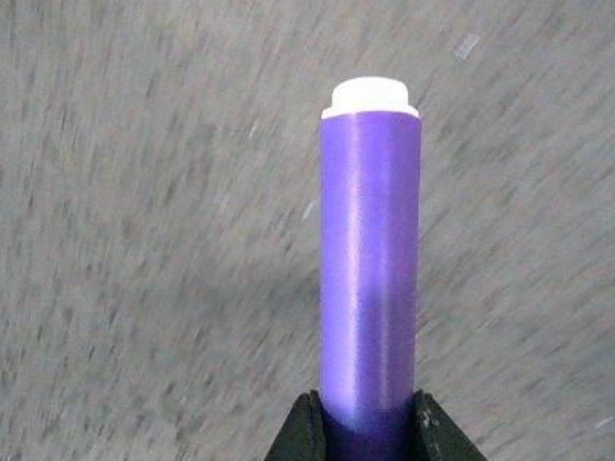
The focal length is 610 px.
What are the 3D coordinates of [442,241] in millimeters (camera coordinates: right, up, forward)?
(47, -4, 211)

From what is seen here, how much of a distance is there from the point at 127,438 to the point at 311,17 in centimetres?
17.0

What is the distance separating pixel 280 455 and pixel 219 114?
0.162 meters

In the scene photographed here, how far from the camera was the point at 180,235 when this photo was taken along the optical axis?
0.202 metres

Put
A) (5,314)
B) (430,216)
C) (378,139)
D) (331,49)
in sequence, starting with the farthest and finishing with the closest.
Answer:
(331,49)
(430,216)
(5,314)
(378,139)

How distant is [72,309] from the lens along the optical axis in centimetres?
18.8

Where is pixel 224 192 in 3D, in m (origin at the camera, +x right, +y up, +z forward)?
(-0.028, 0.013, 0.210)

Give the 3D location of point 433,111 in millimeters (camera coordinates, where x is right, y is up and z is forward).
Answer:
(47, 44, 233)

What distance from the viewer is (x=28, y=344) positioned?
0.182 meters

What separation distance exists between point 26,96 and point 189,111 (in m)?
0.057

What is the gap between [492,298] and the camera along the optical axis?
205mm

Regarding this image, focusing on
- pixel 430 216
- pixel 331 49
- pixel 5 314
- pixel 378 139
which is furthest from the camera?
pixel 331 49

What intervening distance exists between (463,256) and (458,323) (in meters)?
0.024

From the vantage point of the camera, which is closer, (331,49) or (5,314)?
(5,314)

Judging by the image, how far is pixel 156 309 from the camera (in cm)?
19.1

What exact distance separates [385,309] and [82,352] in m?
0.127

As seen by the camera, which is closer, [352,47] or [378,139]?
[378,139]

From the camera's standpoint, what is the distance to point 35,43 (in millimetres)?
227

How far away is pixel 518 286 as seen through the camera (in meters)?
0.207

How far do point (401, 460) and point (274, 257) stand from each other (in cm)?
12.0

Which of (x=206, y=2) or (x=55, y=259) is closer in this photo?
(x=55, y=259)

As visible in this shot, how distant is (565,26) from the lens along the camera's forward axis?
257mm

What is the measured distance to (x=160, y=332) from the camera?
188 millimetres
